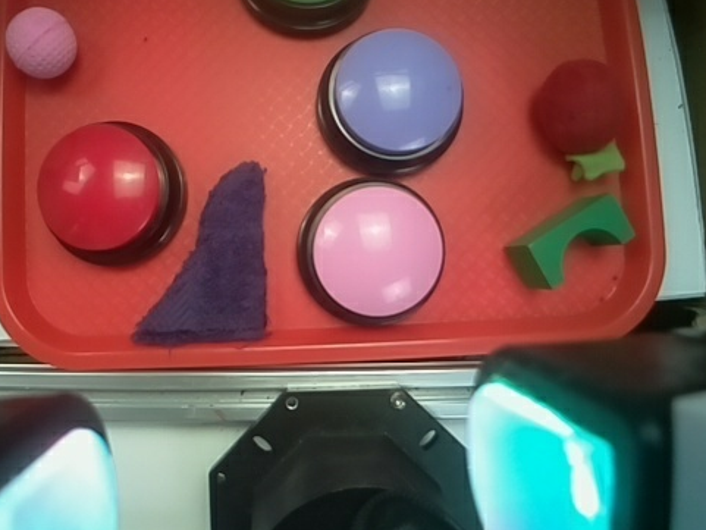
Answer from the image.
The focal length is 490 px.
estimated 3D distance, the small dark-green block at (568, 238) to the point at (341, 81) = 15.6 centimetres.
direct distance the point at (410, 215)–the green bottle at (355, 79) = No green bottle visible.
